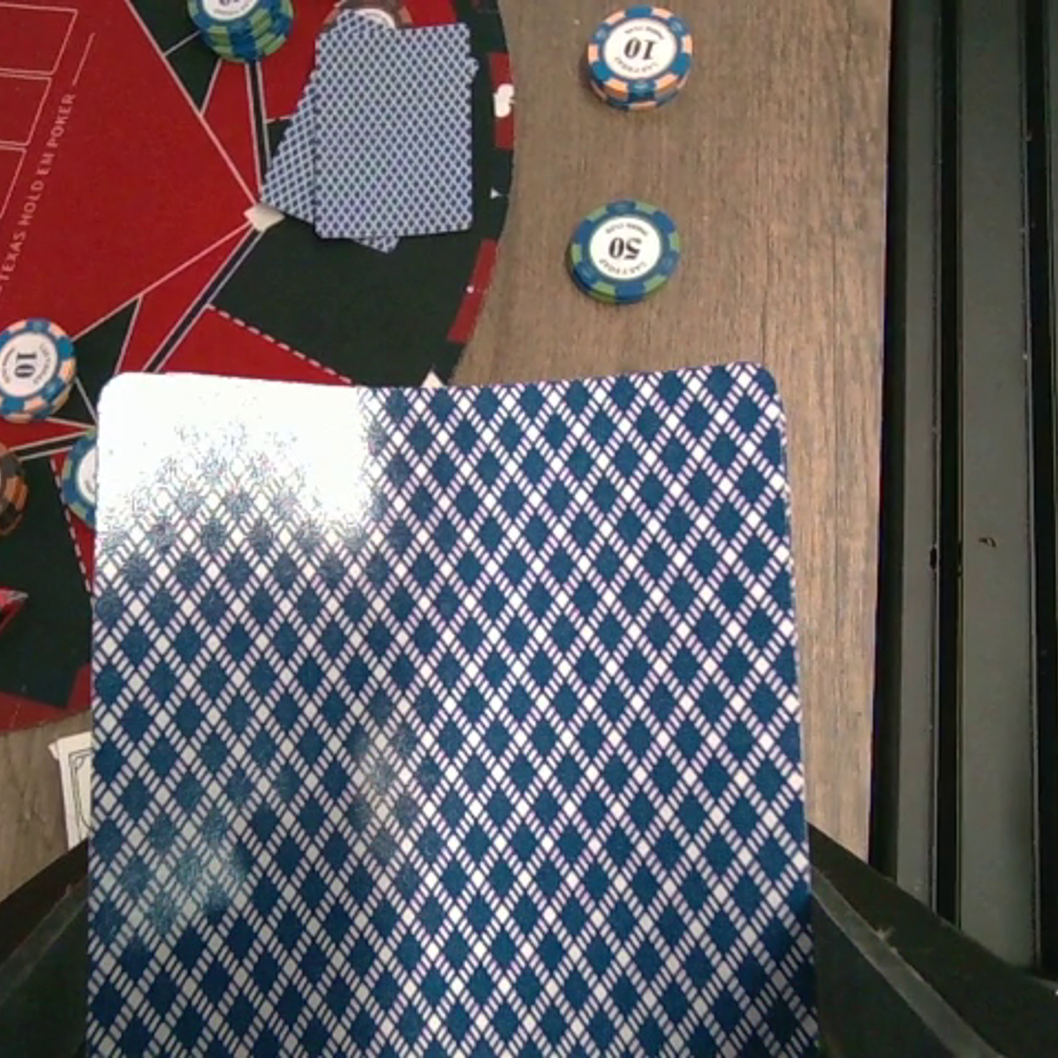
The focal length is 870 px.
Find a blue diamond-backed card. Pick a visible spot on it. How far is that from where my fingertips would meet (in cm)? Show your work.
Where the fingertips would meet: at (453, 851), depth ≈ 9.5 cm
Blue diamond-backed card: at (450, 787), depth ≈ 7.0 cm
Forward = object depth - fingertip depth = 7.0 - 9.5 = -2.5 cm
Right of the fingertips ≈ 0.0 cm
Down from the fingertips ≈ -1.4 cm
Total distance = √(forward² + right² + down²) = √((-2.5)² + 0.0² + (-1.4)²) = 2.9 cm
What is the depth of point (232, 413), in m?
0.07
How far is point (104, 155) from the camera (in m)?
0.38
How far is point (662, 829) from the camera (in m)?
0.07
